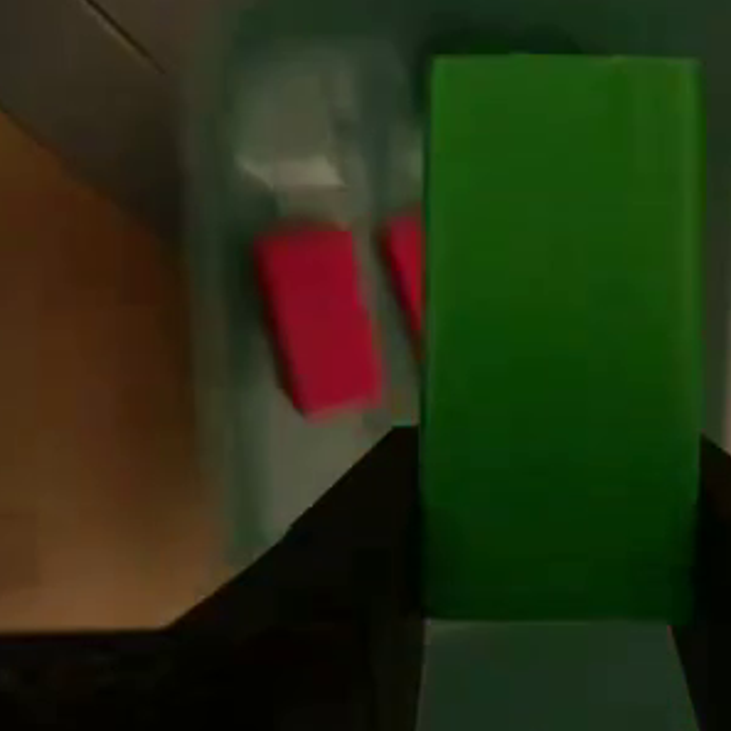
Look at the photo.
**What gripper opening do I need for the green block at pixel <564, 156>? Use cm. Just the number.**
2.9

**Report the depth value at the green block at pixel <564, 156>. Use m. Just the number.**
0.085

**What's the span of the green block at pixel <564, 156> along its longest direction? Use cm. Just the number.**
6.0

